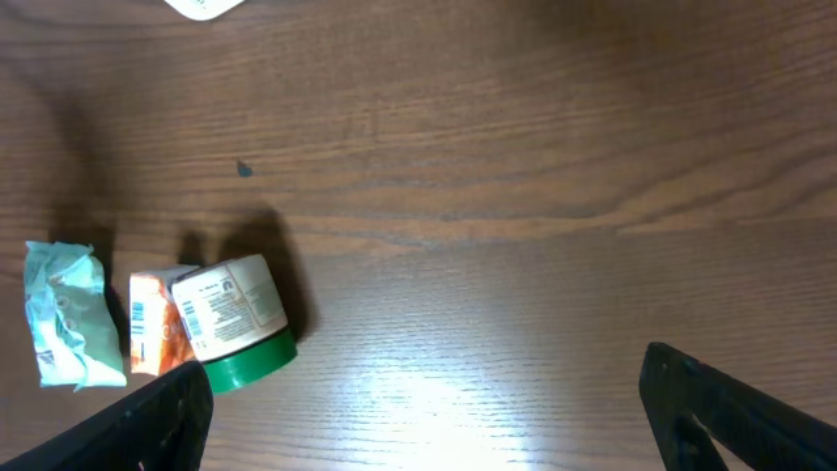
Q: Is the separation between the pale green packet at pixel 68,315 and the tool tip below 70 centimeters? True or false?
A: True
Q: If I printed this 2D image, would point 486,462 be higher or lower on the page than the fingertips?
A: Lower
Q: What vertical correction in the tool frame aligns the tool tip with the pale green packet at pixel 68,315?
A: 13.0 centimeters down
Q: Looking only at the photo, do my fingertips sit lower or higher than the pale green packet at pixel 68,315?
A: Lower
